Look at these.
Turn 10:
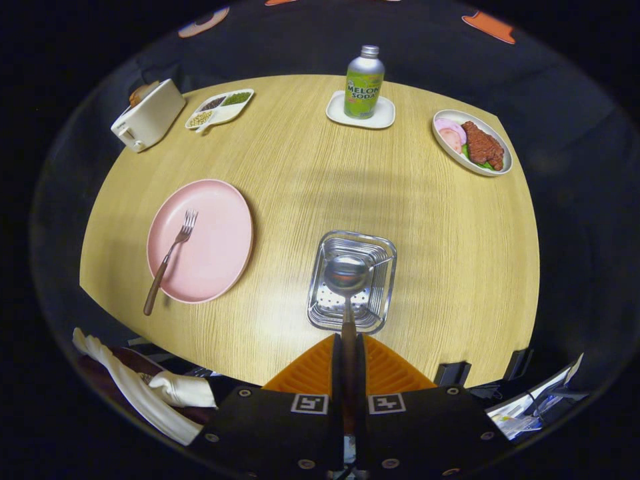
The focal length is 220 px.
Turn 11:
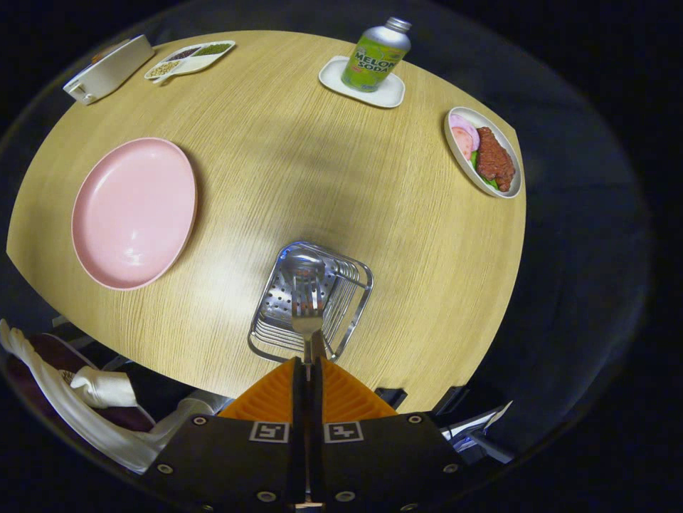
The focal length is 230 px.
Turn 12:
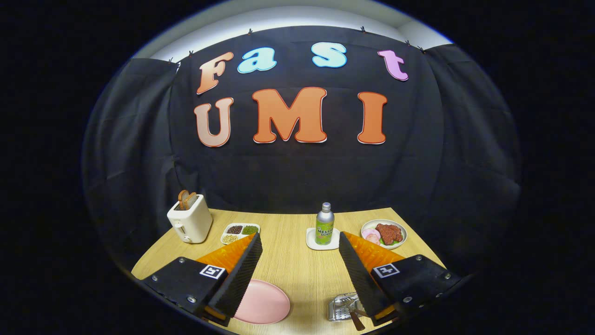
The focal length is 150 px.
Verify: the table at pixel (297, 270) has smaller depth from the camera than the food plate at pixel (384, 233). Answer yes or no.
Yes
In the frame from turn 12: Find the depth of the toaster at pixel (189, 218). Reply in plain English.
It's 40.8 cm away.
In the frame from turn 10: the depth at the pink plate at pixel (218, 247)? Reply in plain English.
It's about 29.8 cm away.
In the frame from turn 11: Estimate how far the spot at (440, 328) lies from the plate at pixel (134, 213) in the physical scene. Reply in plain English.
Straight line: 44.1 cm.
